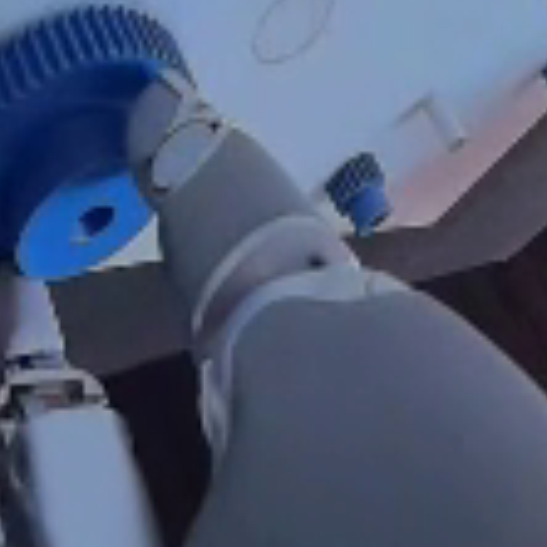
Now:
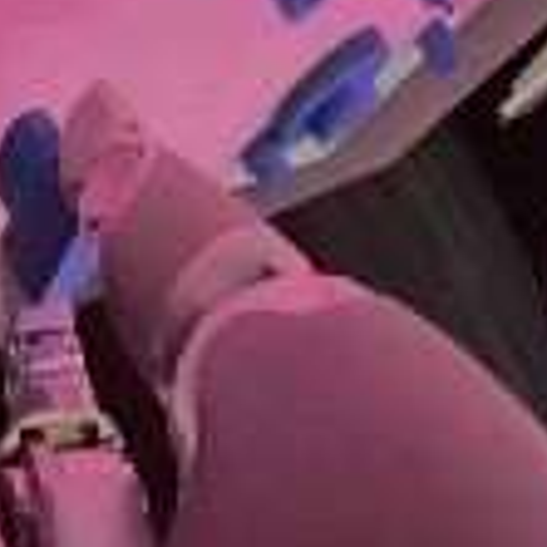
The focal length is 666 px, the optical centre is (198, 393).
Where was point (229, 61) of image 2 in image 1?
[297, 32]
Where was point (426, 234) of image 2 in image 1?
out of view
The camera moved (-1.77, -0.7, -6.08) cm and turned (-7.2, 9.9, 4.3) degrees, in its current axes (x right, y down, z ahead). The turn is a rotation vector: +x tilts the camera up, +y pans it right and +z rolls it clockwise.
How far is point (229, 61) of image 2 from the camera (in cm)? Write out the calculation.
Same point in image 1: (297, 32)
Lens distortion: too large to triangulate
Depth ≈ 20.2 cm
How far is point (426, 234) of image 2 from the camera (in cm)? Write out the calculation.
Same point in image 1: out of view, so can't triangulate
Depth ≈ 180.6 cm
